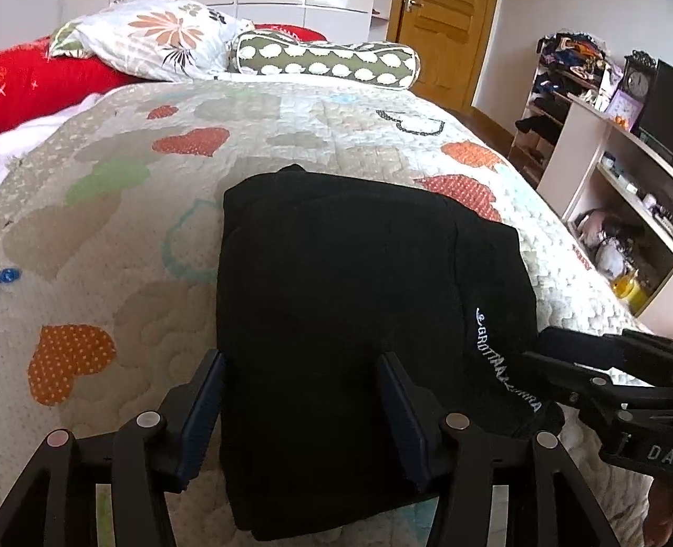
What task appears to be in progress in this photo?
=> A black garment appears to be being folded on a bed.
the depth at the quilted bedspread seen at (95, 233)?
=> About 19.7cm
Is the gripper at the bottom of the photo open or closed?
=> The gripper is open, with its two jaws spread apart.
Estimate how far from the lens point (469, 155) is.
=> About 37.5cm
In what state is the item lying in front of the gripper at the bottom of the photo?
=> Folded and lying flat
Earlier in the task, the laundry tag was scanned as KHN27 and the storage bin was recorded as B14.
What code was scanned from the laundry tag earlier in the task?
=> KHN27
Which one is closer up, the black pants seen at (347, 317) or point (383, 35)?
=> The black pants seen at (347, 317)
